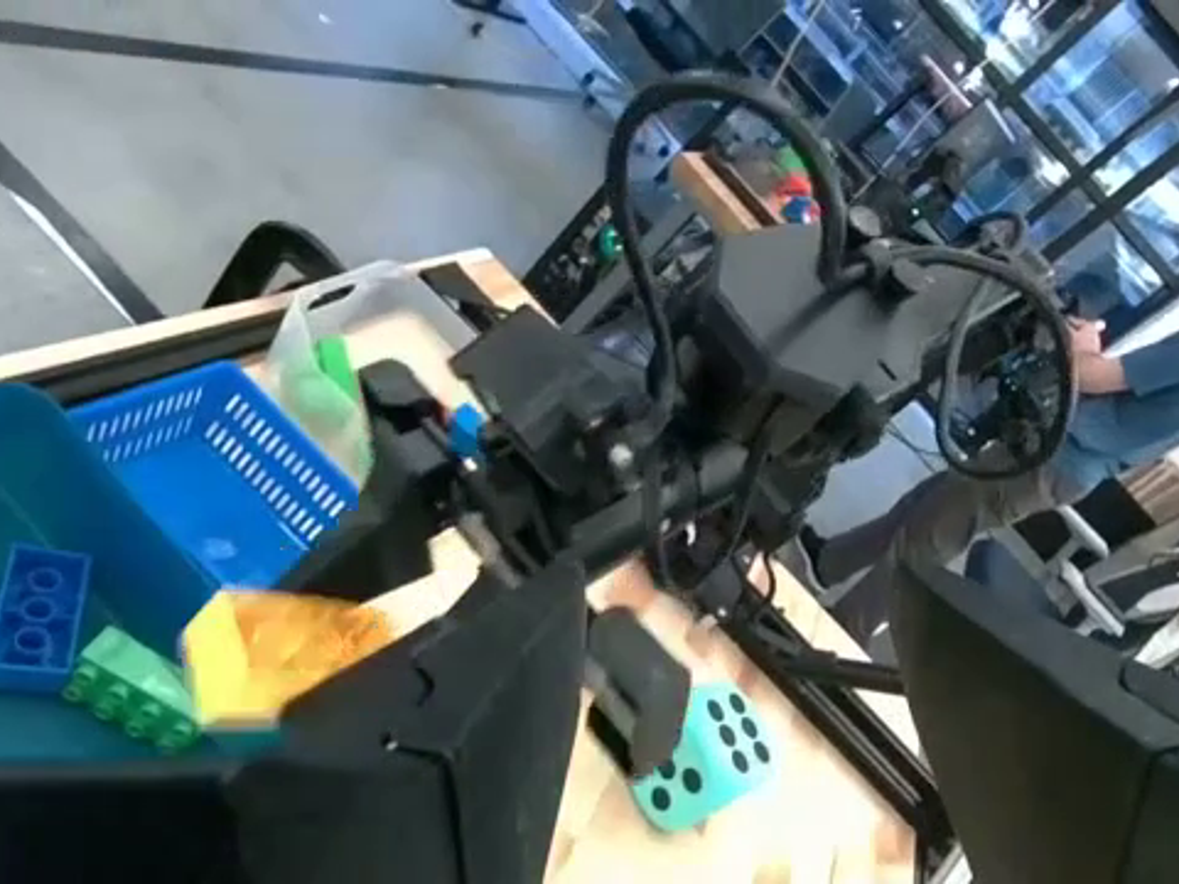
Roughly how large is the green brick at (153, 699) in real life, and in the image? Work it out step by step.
Actual size: about 5.8 cm
Edges: (79, 656), (196, 724)
Size in the image = sqrt((196 - 79)^2 + (724 - 656)^2) = 135 px
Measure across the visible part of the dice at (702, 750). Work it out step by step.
Actual size: about 10.4 cm
Edges: (634, 793), (757, 718)
Size in the image = sqrt((757 - 634)^2 + (793 - 718)^2) = 144 px
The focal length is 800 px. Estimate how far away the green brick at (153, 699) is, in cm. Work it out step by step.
Distance = focal length * actual size / size in the image = 800 * 5.8 / 135 = 34.4 cm
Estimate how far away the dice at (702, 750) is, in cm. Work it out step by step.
Distance = focal length * actual size / size in the image = 800 * 10.4 / 144 = 57.8 cm
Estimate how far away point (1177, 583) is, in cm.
227.9
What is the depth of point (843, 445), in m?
0.313
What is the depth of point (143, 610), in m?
0.391
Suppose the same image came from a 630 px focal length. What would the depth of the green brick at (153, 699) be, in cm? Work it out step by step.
Distance = focal length * actual size / size in the image = 630 * 5.8 / 135 = 27.1 cm
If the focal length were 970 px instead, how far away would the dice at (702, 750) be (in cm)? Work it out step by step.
Distance = focal length * actual size / size in the image = 970 * 10.4 / 144 = 70.1 cm
